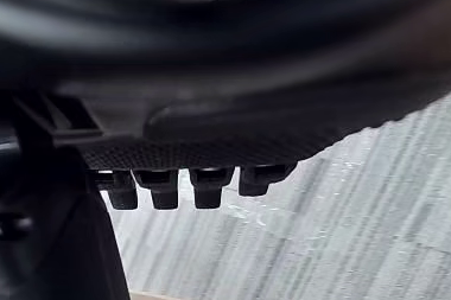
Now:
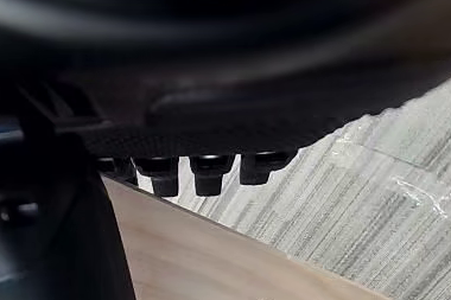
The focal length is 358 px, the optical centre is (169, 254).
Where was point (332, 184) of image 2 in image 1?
[184, 216]
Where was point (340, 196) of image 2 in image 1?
[191, 225]
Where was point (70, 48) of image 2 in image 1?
on the gripper
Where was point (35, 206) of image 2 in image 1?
on the gripper
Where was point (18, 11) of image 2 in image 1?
on the gripper
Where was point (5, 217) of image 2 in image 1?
on the gripper
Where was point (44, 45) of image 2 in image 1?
on the gripper
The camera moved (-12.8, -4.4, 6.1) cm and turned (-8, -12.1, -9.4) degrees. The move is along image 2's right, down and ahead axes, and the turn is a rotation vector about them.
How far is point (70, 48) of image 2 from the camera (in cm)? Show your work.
Match in image 1: it moves with the camera, so can't triangulate
Estimated depth ≈ 4.4 cm
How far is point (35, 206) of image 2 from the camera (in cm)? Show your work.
Match in image 1: it moves with the camera, so can't triangulate
Estimated depth ≈ 5.2 cm
